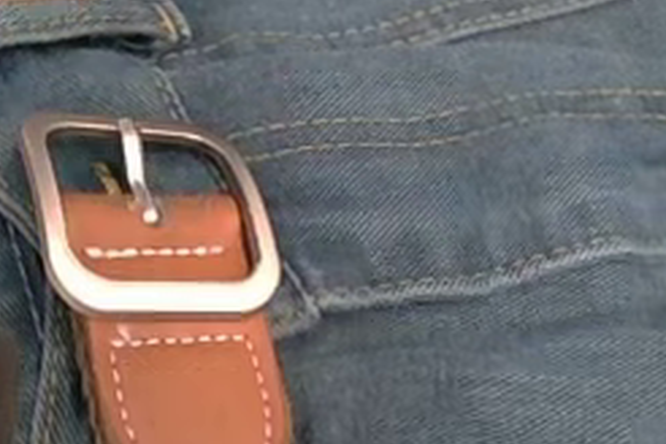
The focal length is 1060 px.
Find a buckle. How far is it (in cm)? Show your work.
Location: (96, 293)
Endpoints: (39, 215), (266, 215)
Span in pixels = 266 - 39 = 227 px
Real span ~ 3.3 cm
Depth = focal length * real span / span in pixels = 1060 * 3.3 / 227 = 15.4 cm
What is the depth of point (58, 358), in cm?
14.9
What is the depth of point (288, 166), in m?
0.185
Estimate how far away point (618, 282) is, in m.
0.188
